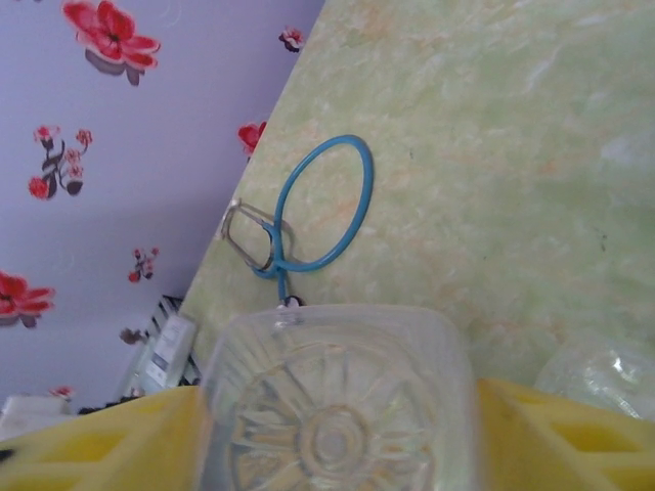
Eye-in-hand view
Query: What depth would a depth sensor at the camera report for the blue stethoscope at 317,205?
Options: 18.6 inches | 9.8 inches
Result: 18.6 inches
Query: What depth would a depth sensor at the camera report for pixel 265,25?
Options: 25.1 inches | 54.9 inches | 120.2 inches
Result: 25.1 inches
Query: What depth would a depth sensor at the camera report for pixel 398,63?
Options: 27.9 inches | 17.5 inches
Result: 17.5 inches
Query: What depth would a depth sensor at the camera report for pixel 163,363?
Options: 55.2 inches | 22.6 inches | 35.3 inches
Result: 22.6 inches
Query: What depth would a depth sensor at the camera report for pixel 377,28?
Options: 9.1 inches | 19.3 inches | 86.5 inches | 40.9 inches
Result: 19.3 inches
